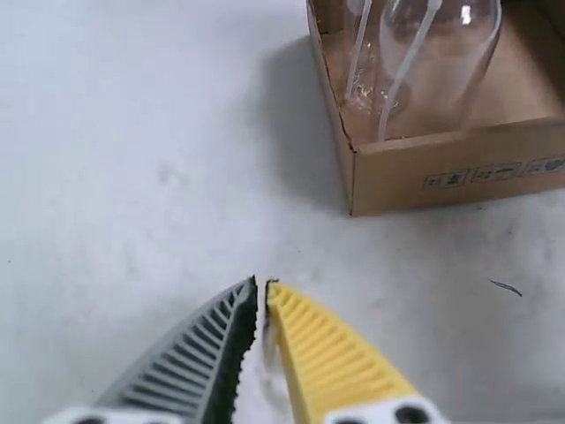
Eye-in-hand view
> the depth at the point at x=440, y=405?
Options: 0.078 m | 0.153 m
0.153 m
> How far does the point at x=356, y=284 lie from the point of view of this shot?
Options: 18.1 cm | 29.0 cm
18.1 cm
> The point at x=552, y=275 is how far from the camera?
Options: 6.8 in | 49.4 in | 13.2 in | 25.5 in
6.8 in
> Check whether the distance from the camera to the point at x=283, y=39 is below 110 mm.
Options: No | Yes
No
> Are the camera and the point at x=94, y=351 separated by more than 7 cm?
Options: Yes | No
Yes
